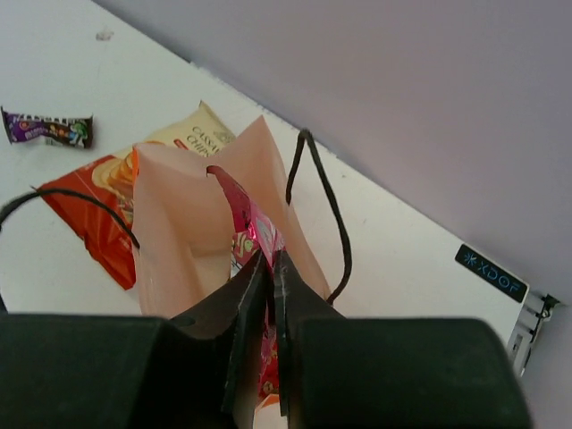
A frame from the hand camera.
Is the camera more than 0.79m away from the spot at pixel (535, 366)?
no
